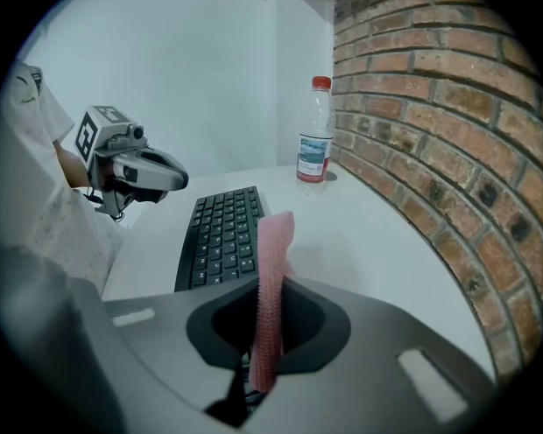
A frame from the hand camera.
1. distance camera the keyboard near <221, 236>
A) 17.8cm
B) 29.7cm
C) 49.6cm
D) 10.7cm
A) 17.8cm
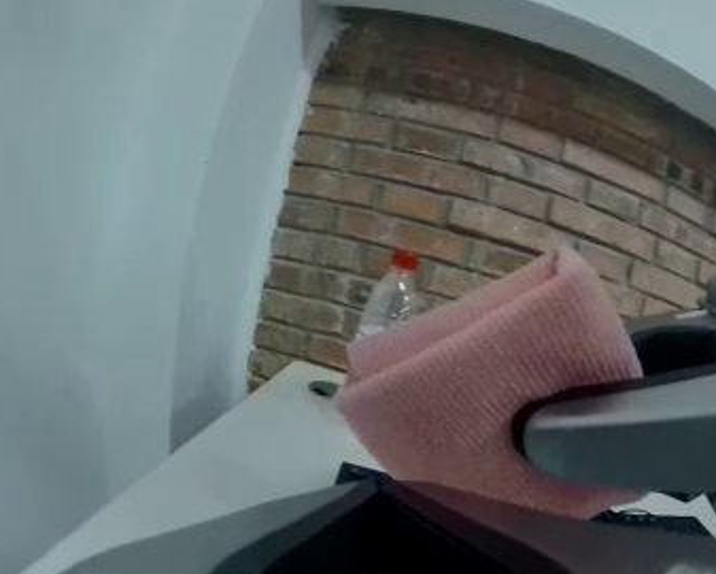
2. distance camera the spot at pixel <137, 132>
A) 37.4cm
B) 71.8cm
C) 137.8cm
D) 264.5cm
A) 37.4cm
